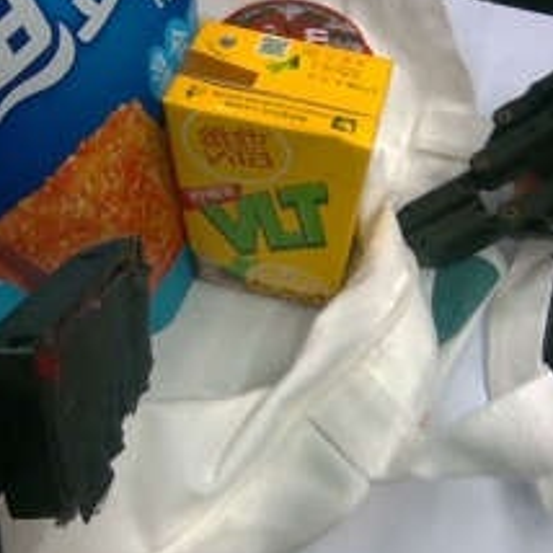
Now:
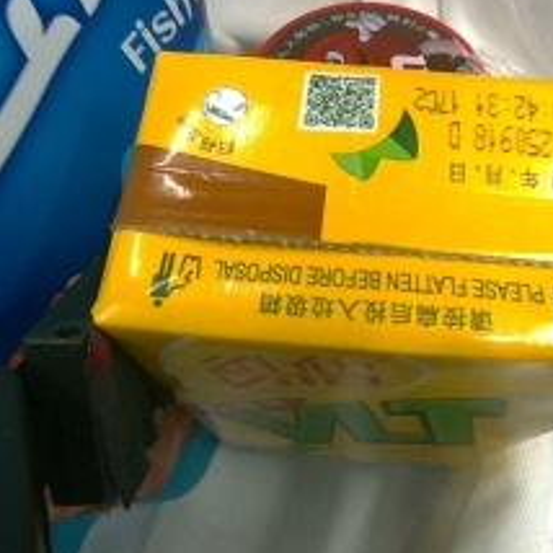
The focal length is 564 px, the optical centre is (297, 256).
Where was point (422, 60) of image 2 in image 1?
[325, 31]
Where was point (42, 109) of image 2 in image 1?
[116, 7]
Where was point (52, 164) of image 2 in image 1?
[118, 36]
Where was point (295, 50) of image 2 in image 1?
[245, 23]
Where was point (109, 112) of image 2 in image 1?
[144, 20]
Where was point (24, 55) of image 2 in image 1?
out of view
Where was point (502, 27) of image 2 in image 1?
[385, 26]
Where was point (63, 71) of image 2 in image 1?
out of view
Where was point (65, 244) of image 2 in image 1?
[120, 82]
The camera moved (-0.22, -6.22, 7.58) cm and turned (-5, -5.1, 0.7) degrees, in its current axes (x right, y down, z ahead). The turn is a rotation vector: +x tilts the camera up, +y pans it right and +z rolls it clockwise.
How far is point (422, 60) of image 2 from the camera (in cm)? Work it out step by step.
Same point in image 1: (325, 31)
Lens distortion: small
With the camera's turn undone = (325, 31) rotated by (5, 5.1, -0.7) degrees = (375, -31)
Disparity in y = -31 - 60 = -91 px
Pixels from centre = -31 - 256 = -287 px
Depth = (focal length * move down - pixels from centre * move ahead) / disparity = (564 * (-6.22) - (-287) * 7.58) / (-91) = (-3508.08 - (-2175.46)) / (-91) = -1332.62 / (-91) = 14.6 cm
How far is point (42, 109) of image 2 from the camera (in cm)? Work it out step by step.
Same point in image 1: (116, 7)
Lens distortion: small
With the camera's turn undone = (116, 7) rotated by (5, 5.1, -0.7) degrees = (160, -45)
Disparity in y = -45 - 109 = -154 px
Pixels from centre = -45 - 256 = -301 px
Depth = (focal length * move down - pixels from centre * move ahead) / disparity = (564 * (-6.22) - (-301) * 7.58) / (-154) = (-3508.08 - (-2281.58)) / (-154) = -1226.5 / (-154) = 8.0 cm
